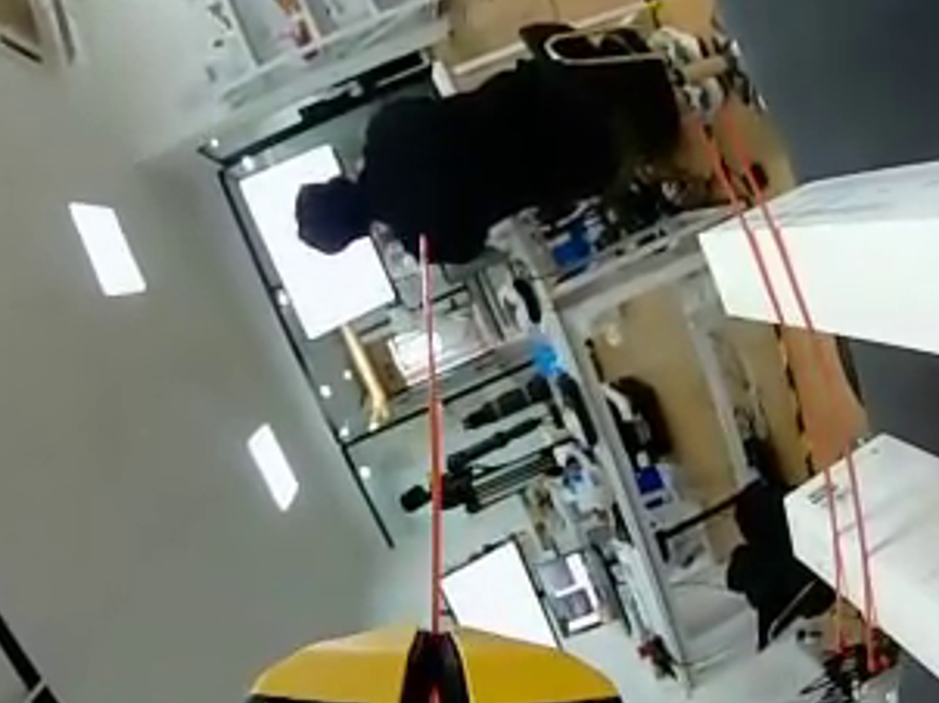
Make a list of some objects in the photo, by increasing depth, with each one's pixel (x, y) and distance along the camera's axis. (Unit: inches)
- computer monitor: [324, 293], 88.8 in
- computer monitor: [495, 589], 96.9 in
- computer monitor: [570, 583], 99.4 in

